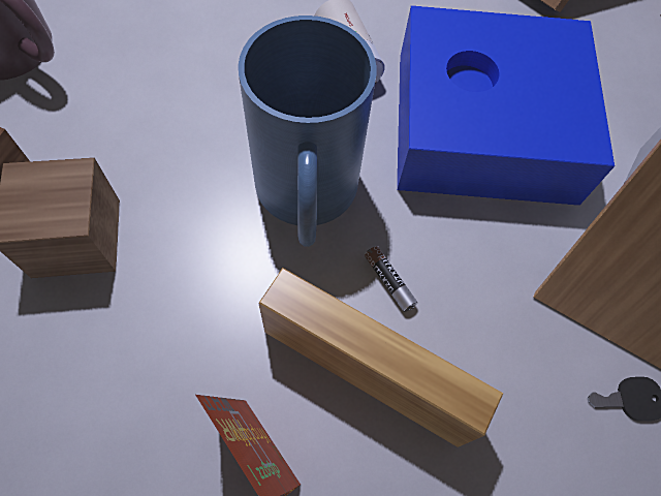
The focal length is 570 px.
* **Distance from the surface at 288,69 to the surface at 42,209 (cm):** 15.8
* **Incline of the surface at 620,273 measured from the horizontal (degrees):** 72
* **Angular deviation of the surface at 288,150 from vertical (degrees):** 0
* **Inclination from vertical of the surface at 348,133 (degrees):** 0
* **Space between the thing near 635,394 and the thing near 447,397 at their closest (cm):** 6.7
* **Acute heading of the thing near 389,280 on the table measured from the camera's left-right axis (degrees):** 58
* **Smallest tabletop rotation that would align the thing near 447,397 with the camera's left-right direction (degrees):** 30
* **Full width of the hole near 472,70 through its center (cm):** 3.5
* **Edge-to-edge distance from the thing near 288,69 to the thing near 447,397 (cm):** 1.9
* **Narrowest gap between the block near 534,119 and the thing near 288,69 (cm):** 2.7
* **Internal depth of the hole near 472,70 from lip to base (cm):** 1.4
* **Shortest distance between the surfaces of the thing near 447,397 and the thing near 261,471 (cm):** 3.9
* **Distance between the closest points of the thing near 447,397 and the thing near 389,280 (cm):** 3.0
